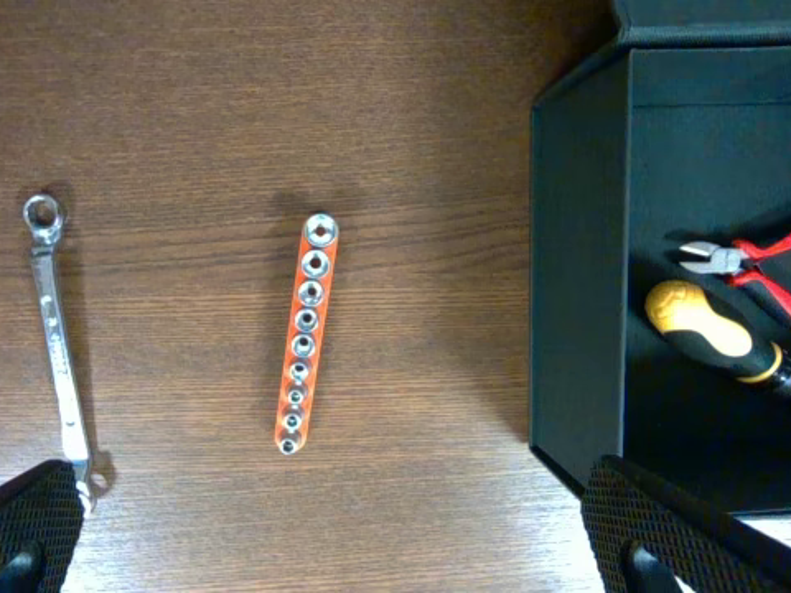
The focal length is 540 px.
Input: What's the lateral misalignment of the silver wrench at x=43, y=213 relative to the jaws?
(1) right 15 cm
(2) left 15 cm
Output: (2)
Input: Forward gap along the approach axis between gripper tips and the silver wrench at x=43, y=213?
(1) 19 cm
(2) 11 cm
(3) 60 cm
(4) 34 cm
Output: (1)
